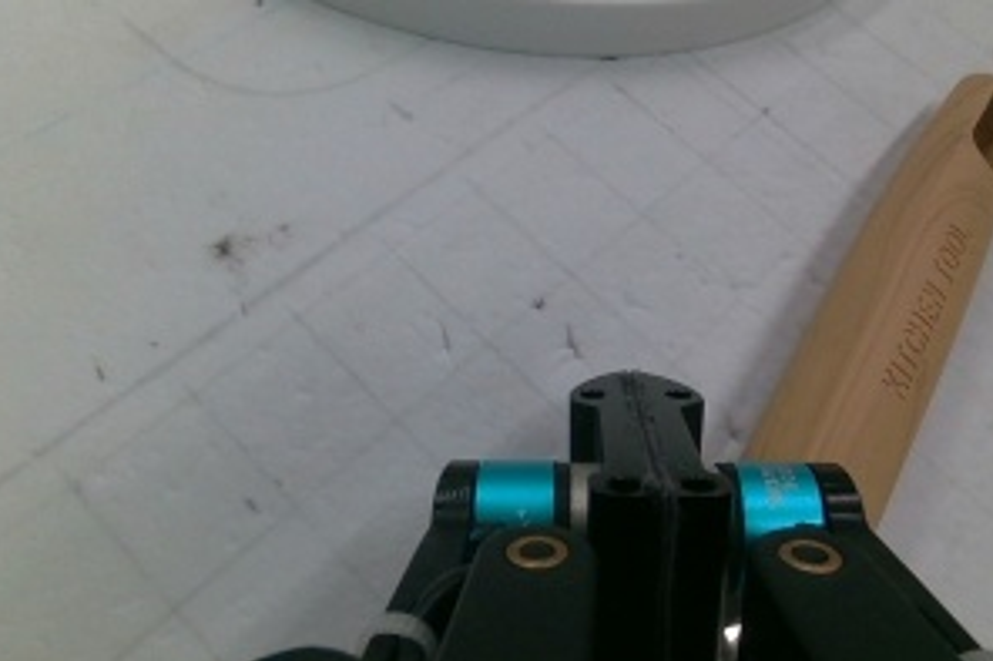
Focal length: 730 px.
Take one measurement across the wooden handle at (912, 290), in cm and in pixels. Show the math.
True span ≈ 2.1 cm
Endpoints: (846, 259), (961, 313)
Apparent span = √((961 - 846)² + (313 - 259)²) = 127 px
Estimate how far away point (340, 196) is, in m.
0.126
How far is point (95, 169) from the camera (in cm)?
12.2
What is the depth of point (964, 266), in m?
0.121
